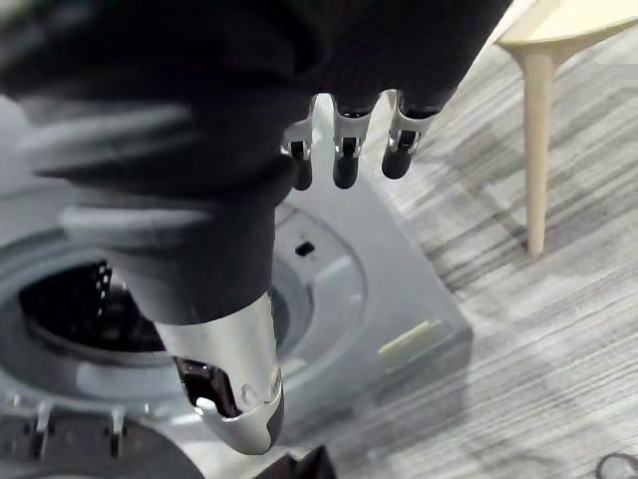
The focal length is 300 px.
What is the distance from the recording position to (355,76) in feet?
0.220

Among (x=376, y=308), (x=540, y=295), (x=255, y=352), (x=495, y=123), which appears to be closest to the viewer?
(x=255, y=352)

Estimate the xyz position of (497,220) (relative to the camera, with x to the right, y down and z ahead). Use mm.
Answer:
(388, -64, 628)

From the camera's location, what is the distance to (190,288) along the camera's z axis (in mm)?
58

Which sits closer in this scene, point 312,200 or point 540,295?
point 312,200

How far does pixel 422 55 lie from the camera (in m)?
0.066

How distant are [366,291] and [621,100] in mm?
688

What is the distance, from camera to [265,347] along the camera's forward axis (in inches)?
3.00

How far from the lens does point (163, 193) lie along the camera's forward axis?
5.0 cm

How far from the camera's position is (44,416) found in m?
0.366

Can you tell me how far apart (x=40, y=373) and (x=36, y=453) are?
3.76 inches

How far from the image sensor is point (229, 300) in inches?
2.48

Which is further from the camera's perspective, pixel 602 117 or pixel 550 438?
pixel 602 117

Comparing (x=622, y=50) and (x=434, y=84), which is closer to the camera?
(x=434, y=84)

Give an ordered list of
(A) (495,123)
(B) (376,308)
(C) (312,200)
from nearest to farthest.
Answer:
(C) (312,200) → (B) (376,308) → (A) (495,123)

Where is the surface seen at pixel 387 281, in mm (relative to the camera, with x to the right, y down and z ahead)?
(94, 38, 371)

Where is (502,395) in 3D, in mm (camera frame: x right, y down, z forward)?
(321, 242, 504)

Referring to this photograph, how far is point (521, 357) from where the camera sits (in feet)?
1.676

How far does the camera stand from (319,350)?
456 mm

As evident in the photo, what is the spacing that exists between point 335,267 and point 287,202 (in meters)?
0.109

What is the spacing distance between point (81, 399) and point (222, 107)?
1.629 feet

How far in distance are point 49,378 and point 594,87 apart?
107.0 centimetres

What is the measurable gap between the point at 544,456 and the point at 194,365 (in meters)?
0.602
